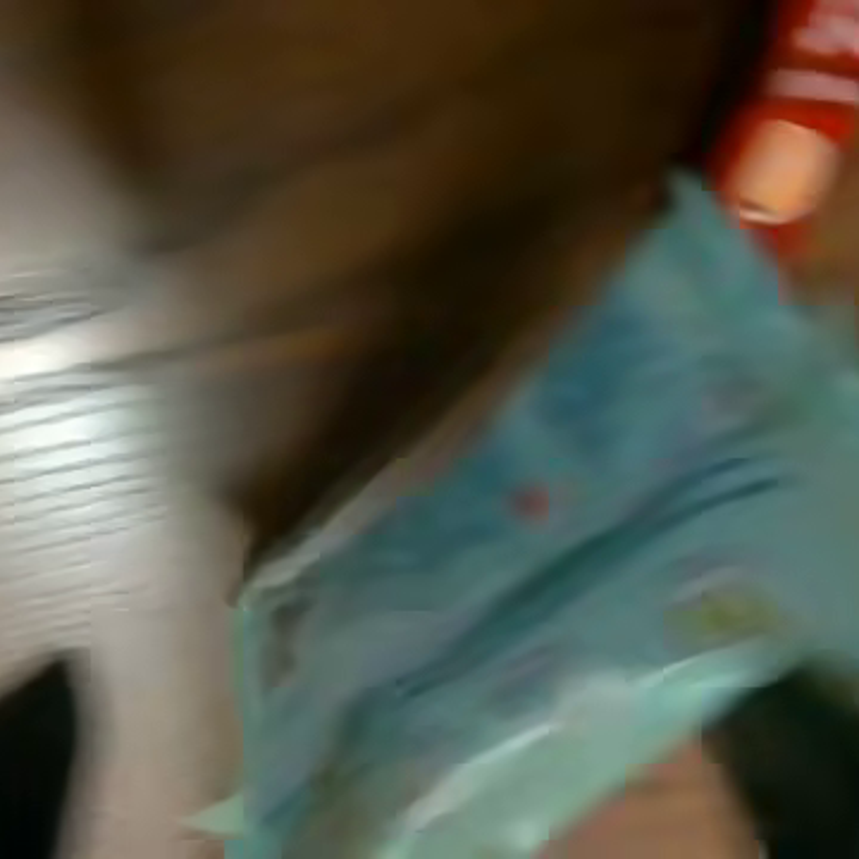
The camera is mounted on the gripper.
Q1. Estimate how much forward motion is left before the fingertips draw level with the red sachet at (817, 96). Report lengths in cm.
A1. 6.4 centimeters ahead.

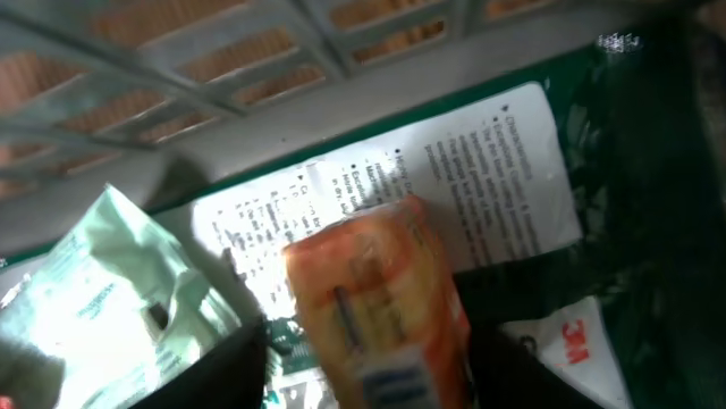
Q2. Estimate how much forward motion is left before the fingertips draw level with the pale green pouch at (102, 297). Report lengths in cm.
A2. 2.0 centimeters ahead.

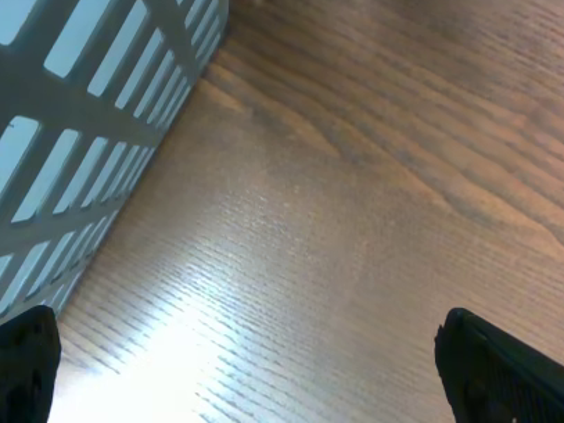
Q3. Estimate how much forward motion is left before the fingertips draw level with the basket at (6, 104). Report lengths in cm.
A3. 1.6 centimeters ahead.

